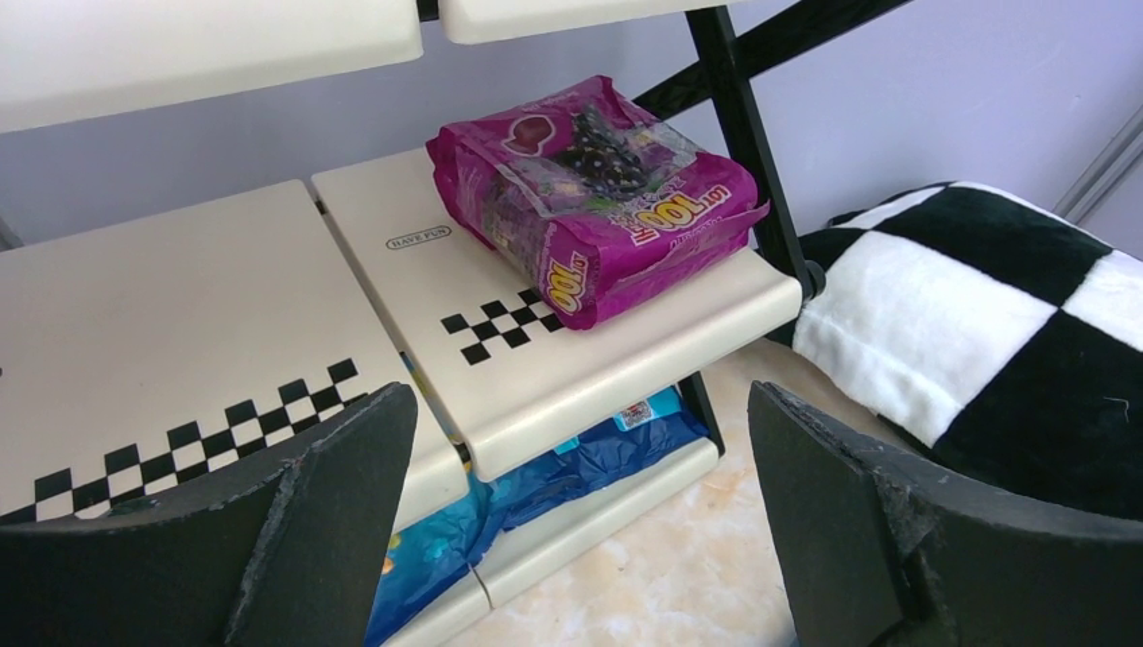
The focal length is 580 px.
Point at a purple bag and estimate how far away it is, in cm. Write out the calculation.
Position in the image: (612, 209)
Opposite edges: (510, 109), (687, 277)
Size in pixels = √((687 − 510)² + (277 − 109)²) = 244 px
True size ≈ 14.6 cm
Distance from the camera = focal length × true size ÷ size in pixels = 580 × 14.6 ÷ 244 = 34.7 cm
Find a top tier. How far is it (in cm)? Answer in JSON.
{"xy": [101, 57], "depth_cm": 9.5}
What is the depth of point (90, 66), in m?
0.10
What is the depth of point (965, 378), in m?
0.45
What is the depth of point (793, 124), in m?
0.60
